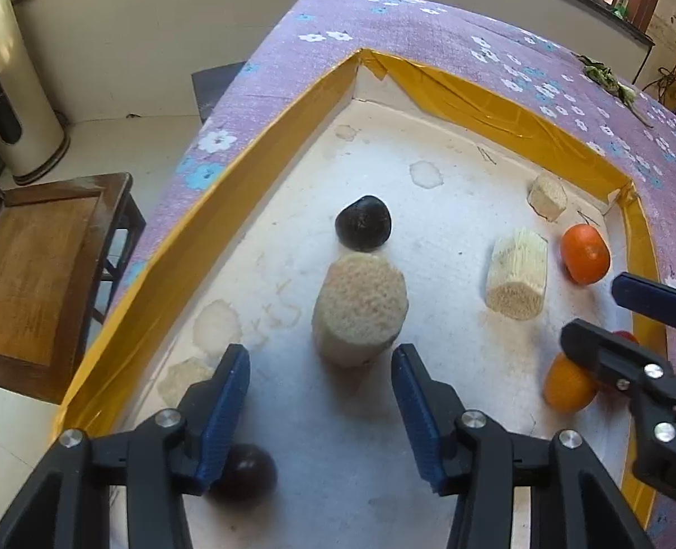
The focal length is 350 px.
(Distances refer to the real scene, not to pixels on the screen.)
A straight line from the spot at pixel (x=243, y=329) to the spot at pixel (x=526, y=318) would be 134 millimeters long.
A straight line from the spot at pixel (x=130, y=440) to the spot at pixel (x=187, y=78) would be 1528 millimeters long.
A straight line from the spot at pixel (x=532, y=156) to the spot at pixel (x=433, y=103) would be 82 millimeters long.
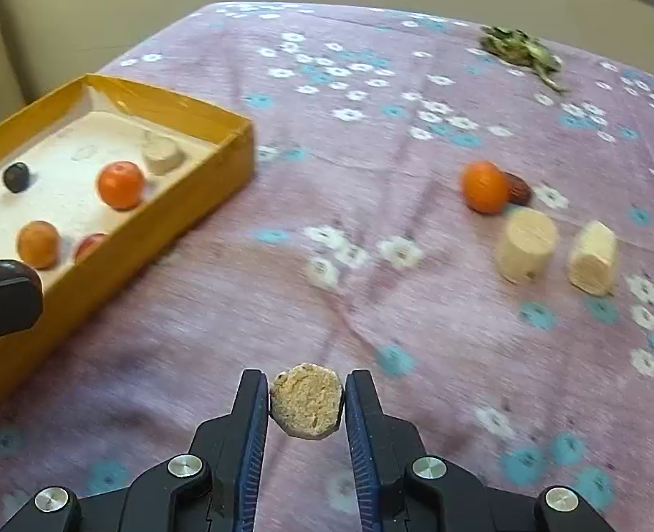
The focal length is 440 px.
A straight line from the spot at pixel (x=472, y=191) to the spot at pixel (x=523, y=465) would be 171 millimeters long.
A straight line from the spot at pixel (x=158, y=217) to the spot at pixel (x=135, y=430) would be 124 millimeters long.
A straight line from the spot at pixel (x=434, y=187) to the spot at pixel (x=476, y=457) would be 187 millimeters long.
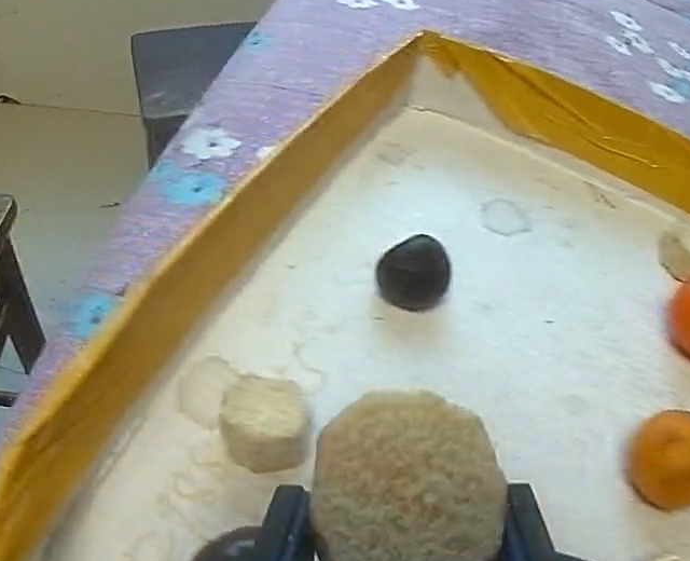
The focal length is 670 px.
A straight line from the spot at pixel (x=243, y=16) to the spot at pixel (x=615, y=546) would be 1384 millimeters long.
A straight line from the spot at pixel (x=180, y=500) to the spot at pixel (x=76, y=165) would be 1448 millimeters long.
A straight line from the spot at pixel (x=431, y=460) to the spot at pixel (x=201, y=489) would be 94 millimeters long.
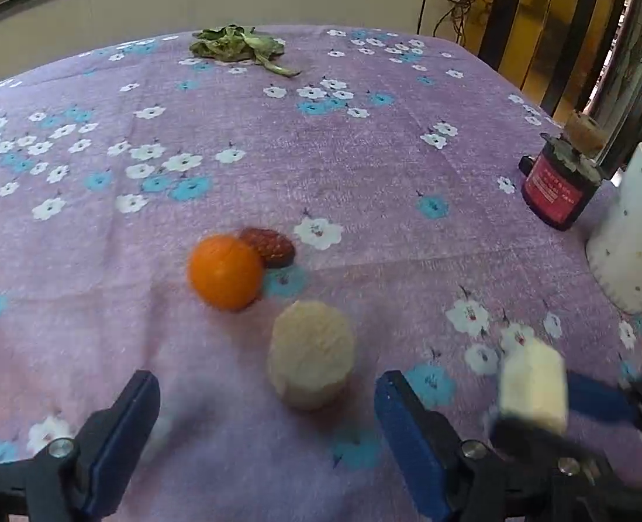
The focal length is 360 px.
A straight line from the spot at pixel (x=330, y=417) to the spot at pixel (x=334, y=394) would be 17 millimeters long.
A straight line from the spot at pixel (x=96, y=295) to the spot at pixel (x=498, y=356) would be 217 millimeters long.
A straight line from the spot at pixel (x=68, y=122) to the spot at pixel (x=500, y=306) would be 385 millimeters long.
